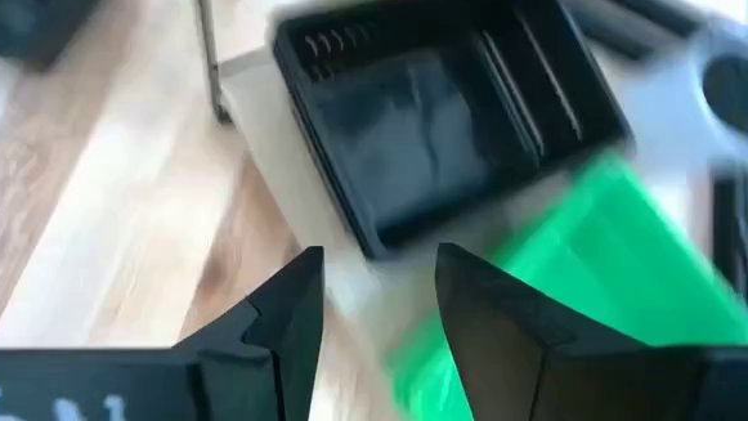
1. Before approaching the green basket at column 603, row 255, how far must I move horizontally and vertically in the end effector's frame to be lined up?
5.7 inches to the right, then 2.5 inches down.
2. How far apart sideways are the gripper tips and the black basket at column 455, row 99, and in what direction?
2.3 inches to the right.
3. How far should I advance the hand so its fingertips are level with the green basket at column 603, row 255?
About 4.6 inches.
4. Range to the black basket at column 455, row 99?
About 9.4 inches.
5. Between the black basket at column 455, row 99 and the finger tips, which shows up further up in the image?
The black basket at column 455, row 99.
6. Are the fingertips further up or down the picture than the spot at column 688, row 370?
Up.
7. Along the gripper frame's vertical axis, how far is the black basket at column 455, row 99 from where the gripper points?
0.8 inches up.
